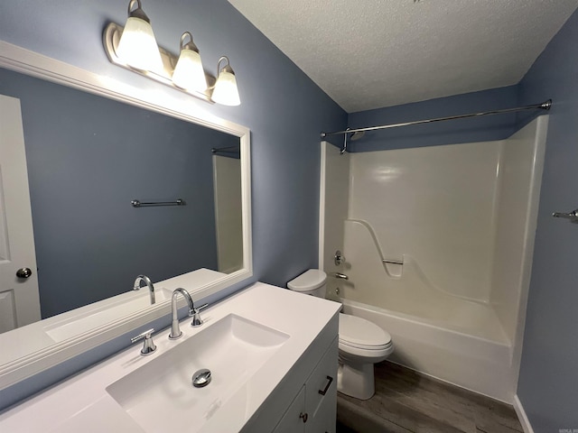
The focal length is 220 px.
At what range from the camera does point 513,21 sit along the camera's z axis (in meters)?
1.19

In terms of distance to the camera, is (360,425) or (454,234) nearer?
(360,425)

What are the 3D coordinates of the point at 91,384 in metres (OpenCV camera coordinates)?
(-0.56, 0.48, 0.63)

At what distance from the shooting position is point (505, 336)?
1625 mm

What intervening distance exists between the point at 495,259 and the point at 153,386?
268cm

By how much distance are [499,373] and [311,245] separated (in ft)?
5.23

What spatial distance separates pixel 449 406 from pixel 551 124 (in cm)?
190

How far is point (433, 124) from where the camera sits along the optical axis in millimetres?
2244

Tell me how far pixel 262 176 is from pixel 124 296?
2.95 feet

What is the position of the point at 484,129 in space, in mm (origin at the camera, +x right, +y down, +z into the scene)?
(1816, -809, 2061)

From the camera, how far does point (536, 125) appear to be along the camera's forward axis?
1382 millimetres

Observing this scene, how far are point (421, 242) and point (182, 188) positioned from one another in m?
2.35

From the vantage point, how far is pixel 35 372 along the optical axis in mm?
589

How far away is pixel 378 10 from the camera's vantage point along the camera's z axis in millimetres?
1129

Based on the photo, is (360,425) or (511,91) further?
(511,91)

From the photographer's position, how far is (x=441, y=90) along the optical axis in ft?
6.63

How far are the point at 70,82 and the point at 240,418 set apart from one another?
1.03 m

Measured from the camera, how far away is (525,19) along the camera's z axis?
117 centimetres

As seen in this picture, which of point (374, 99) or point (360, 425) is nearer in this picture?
point (360, 425)

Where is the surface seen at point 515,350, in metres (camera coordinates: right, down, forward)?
(1.53, 0.90, 1.50)

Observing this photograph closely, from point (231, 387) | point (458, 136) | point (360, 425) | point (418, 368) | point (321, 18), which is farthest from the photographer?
point (458, 136)

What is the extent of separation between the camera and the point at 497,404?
5.06 feet

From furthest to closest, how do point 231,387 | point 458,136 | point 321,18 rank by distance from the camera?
point 458,136, point 321,18, point 231,387
